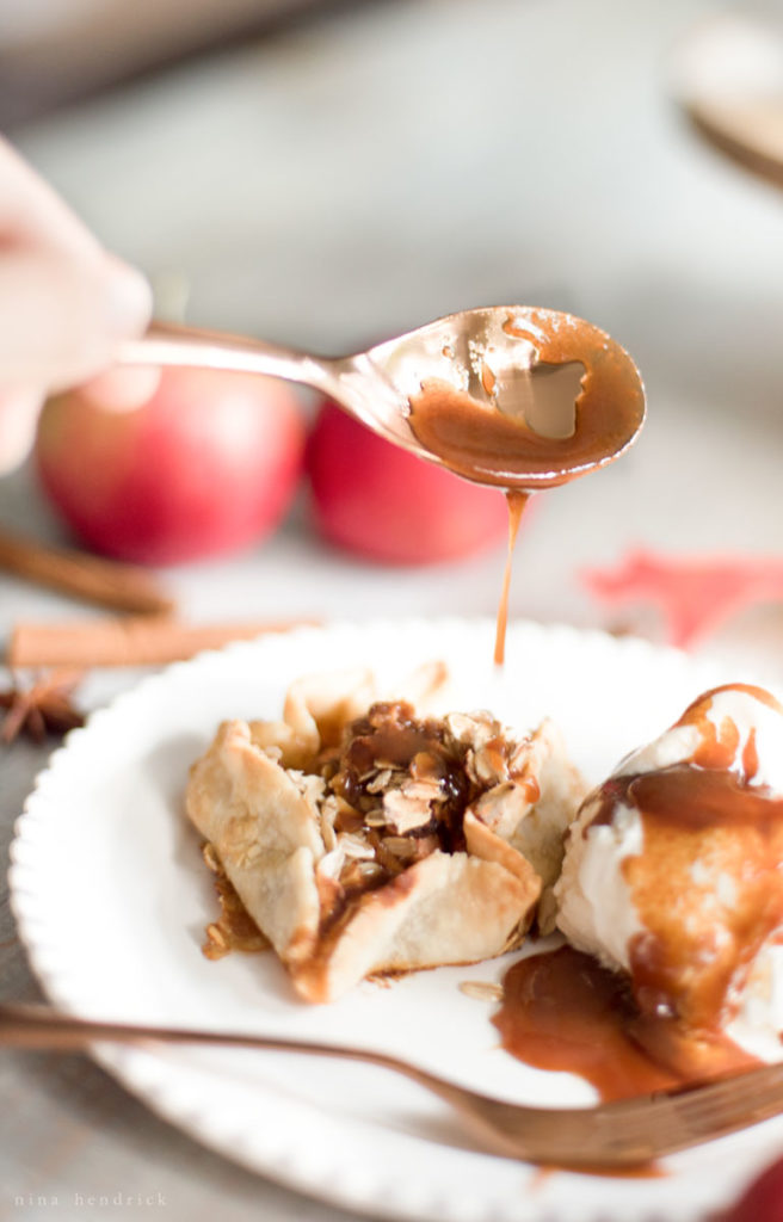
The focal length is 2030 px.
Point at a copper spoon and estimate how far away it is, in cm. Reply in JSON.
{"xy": [449, 360], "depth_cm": 44.1}
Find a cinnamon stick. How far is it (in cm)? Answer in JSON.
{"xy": [125, 641], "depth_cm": 50.9}
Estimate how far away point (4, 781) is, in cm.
45.9
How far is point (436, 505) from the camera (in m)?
0.548
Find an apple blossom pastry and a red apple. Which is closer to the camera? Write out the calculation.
Apple blossom pastry: pixel (384, 828), depth ~ 40.9 cm
Red apple: pixel (172, 464), depth ~ 54.0 cm
Compare the depths: 40.9 < 54.0
Answer: apple blossom pastry
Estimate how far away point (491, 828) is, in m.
0.404
